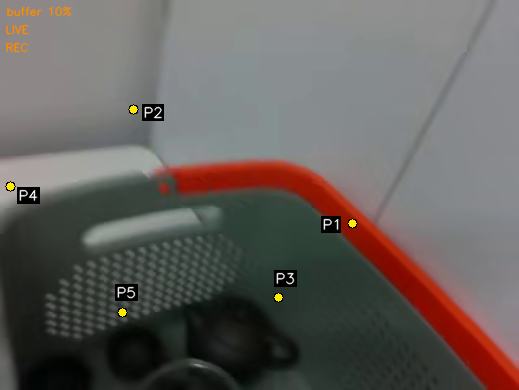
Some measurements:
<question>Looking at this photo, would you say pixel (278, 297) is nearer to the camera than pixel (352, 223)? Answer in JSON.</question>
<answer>{"value": false}</answer>
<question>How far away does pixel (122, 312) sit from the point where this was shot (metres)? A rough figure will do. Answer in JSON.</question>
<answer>{"value_m": 0.44}</answer>
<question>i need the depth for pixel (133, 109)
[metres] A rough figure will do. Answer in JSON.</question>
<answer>{"value_m": 0.71}</answer>
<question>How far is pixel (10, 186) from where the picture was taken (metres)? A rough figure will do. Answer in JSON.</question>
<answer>{"value_m": 0.58}</answer>
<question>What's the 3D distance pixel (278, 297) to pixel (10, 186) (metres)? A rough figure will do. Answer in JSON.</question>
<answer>{"value_m": 0.35}</answer>
